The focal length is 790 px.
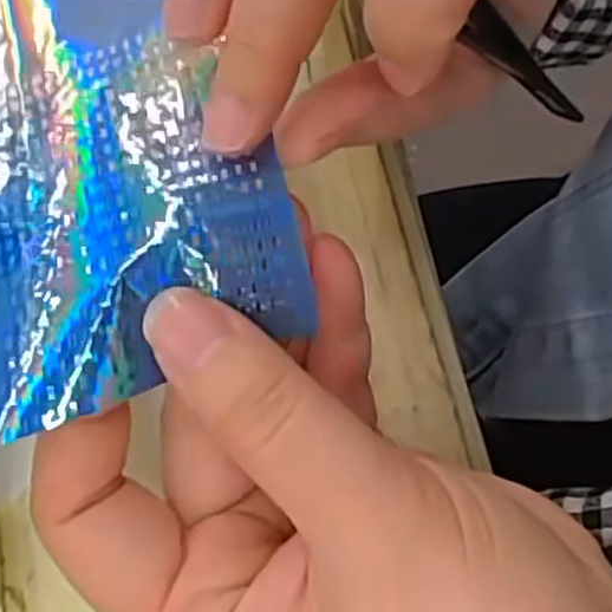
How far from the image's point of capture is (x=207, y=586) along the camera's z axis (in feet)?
0.504

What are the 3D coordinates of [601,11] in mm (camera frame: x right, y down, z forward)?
(89, -89, 227)

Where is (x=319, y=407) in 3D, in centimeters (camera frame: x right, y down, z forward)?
(0.3, 1.7, 14.1)

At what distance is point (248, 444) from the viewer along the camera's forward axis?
0.141 meters

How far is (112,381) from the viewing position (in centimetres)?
15.0

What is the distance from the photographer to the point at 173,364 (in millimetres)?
150

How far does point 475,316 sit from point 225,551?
271 mm

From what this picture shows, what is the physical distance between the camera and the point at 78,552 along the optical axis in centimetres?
15.6

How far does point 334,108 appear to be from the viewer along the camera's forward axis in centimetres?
15.6

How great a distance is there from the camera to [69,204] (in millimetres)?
157

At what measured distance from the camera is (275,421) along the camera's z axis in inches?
5.48

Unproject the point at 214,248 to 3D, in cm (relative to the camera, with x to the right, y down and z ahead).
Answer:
(-1.8, -1.2, 15.5)

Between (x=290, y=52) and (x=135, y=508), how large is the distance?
0.092 m

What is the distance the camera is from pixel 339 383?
180 millimetres
